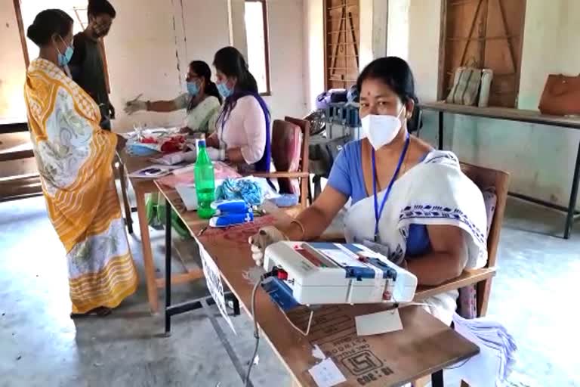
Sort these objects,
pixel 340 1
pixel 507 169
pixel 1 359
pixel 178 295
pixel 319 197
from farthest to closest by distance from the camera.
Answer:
pixel 340 1 > pixel 507 169 > pixel 178 295 > pixel 1 359 > pixel 319 197

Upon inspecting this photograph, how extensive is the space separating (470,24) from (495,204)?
12.7 feet

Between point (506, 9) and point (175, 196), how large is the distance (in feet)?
12.4

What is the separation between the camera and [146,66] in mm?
6027

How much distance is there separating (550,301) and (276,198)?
1663 millimetres

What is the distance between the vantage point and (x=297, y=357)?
2.61 ft

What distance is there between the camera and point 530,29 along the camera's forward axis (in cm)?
384

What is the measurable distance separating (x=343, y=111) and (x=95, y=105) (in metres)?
2.37

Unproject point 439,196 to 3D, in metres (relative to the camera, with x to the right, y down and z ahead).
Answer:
(0.37, 0.01, 1.13)

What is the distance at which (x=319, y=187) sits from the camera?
3.74m

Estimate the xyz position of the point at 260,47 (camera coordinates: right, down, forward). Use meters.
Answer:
(-0.47, -2.38, 7.38)

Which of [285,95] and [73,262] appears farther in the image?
[285,95]

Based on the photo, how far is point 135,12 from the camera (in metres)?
5.84

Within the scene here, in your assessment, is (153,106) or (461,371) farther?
(153,106)

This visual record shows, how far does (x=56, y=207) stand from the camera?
6.93 ft

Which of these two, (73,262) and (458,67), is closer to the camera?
(73,262)

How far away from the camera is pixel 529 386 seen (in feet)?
5.79

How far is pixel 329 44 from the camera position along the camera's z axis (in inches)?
281

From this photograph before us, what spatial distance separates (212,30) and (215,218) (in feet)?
18.2

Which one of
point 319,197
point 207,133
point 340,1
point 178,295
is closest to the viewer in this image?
point 319,197

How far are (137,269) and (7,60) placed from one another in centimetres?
386

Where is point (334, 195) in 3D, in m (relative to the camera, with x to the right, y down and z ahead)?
(0.14, 0.01, 1.46)

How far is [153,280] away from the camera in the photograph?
7.62ft
